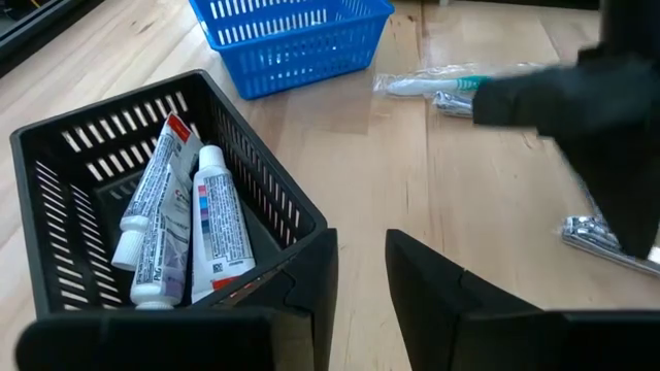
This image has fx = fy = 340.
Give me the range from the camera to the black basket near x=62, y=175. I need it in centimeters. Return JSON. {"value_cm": 19.6}
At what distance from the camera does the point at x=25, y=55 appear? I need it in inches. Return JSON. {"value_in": 12.8}
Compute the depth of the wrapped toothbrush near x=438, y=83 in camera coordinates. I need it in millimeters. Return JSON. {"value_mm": 292}
